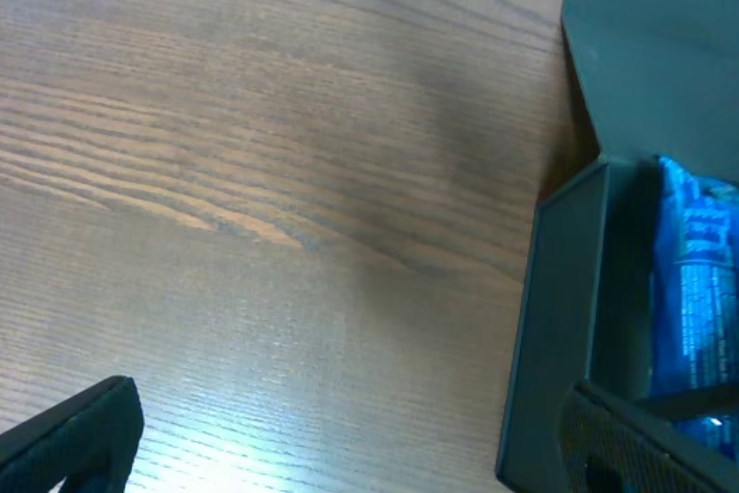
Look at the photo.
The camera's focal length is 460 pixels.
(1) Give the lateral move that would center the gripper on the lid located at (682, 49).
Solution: right by 26.4 centimeters
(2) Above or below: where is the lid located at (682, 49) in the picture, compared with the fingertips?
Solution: above
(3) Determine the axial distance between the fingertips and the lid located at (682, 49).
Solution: approx. 31.6 centimeters
